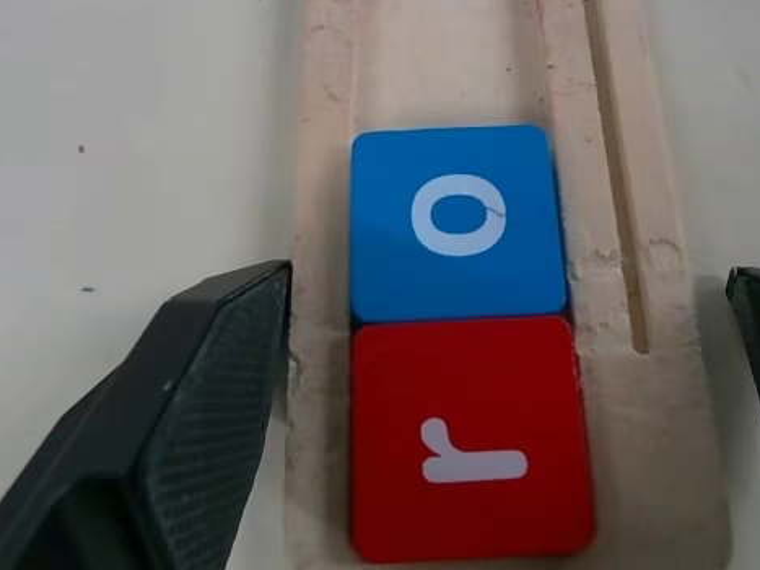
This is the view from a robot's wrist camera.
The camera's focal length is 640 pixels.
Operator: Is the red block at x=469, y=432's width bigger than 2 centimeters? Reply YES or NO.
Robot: YES.
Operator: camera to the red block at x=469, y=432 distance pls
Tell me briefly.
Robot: The red block at x=469, y=432 sits 8.5 centimeters from the camera.
